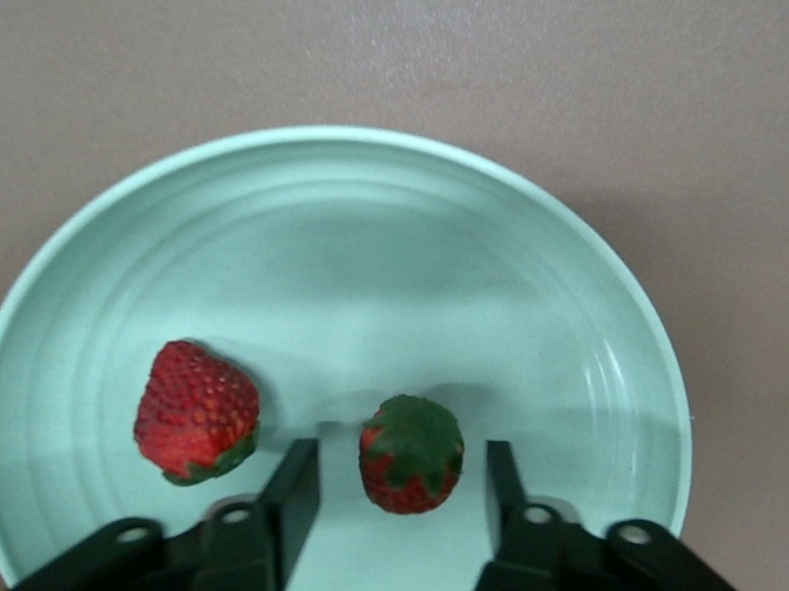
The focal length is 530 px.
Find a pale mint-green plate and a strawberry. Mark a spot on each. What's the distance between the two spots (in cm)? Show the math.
Pale mint-green plate: pixel (364, 264), depth ≈ 15.6 cm
Strawberry: pixel (197, 422), depth ≈ 13.8 cm
Difference in the image plane ≈ 5.9 cm
Depth difference = 15.6 - 13.8 = 1.8 cm
Total distance = √(difference in the image plane² + depth difference²) = √(5.9² + 1.8²) = 6.2 cm
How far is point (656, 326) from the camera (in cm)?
14.0
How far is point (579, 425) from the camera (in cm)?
16.7
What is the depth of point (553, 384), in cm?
16.5
